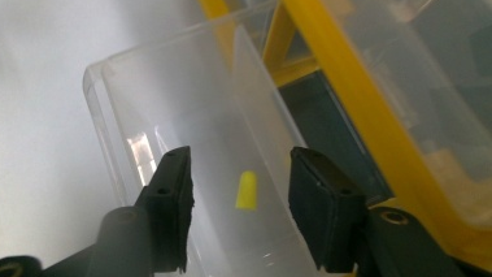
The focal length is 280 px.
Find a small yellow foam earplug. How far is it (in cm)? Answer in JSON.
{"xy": [246, 200], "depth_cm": 17.8}
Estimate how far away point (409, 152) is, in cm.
9.5
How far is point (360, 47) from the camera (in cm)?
10.4
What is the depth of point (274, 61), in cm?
18.8
